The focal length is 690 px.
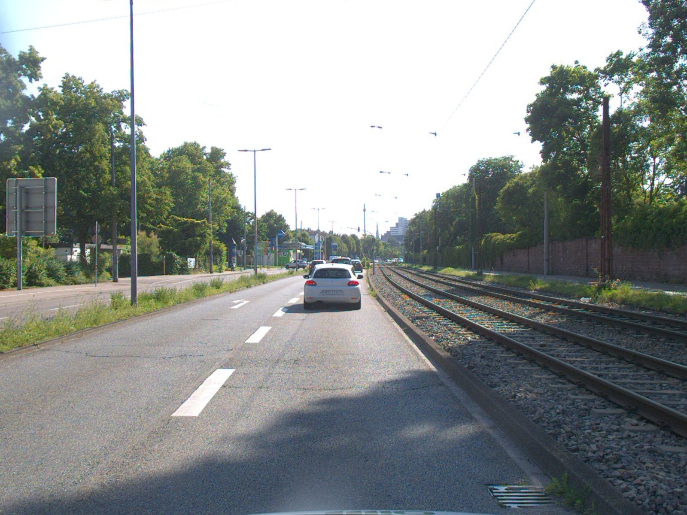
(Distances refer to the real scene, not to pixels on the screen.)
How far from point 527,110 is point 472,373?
3663 centimetres

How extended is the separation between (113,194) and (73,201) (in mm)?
3179

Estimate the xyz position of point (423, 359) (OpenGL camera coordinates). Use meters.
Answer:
(1.27, -1.55, -11.07)

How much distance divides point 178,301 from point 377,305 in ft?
22.7

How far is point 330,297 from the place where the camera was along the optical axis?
20227 millimetres

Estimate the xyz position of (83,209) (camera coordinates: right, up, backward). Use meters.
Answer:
(-19.30, 3.43, -51.44)

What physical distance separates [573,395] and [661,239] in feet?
89.6

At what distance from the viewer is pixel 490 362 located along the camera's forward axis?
9905 millimetres

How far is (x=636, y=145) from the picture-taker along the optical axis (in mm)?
36292

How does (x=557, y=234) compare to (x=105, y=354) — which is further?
(x=557, y=234)

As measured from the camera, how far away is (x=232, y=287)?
33.4m

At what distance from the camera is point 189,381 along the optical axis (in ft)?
29.1

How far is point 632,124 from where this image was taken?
37.2 meters

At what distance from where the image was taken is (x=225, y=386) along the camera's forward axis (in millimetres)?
8580

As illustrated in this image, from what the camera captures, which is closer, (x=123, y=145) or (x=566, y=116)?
(x=566, y=116)

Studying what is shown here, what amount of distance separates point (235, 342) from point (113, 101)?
44798 mm

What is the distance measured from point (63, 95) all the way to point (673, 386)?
179ft

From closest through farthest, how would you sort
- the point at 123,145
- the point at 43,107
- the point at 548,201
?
the point at 43,107
the point at 548,201
the point at 123,145

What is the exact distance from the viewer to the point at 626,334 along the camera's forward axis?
514 inches

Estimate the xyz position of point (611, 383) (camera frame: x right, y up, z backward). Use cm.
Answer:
(320, -143, -829)

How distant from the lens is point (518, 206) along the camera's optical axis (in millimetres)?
55173

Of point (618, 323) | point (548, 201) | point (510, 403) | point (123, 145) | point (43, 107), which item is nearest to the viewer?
point (510, 403)

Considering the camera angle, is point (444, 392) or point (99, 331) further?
point (99, 331)
